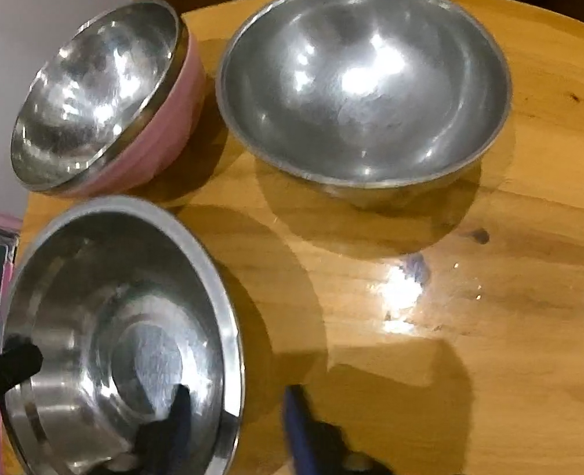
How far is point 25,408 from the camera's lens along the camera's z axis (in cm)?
13.2

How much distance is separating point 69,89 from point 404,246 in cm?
20.5

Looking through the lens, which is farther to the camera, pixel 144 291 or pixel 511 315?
pixel 144 291

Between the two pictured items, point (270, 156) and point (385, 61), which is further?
point (385, 61)

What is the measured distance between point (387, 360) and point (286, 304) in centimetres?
5.1

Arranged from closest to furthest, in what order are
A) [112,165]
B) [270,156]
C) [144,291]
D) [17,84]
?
[270,156]
[112,165]
[144,291]
[17,84]

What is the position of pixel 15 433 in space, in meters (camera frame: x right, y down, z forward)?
(-0.141, 0.096, 0.119)

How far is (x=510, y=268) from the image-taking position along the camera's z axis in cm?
13.6

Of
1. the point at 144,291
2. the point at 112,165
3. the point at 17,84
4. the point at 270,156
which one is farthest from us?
the point at 17,84

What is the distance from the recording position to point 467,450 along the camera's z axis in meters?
0.12

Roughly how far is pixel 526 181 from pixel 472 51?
0.07m

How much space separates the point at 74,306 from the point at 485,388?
20.7 cm

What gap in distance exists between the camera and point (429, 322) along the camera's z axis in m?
0.14

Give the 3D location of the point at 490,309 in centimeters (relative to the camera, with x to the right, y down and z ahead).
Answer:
(8.6, 2.6, 13.3)

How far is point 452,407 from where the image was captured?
125 mm

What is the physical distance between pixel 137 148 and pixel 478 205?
0.494ft

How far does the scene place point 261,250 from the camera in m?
0.17

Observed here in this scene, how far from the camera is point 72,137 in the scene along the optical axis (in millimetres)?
174

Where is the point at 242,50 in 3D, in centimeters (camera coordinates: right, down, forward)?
(-1.8, -8.1, 13.6)

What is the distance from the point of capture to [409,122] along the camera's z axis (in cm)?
13.9

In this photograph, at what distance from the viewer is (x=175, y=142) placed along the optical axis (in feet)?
0.51

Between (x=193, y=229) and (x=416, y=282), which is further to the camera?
(x=193, y=229)

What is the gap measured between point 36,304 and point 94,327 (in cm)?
3.7
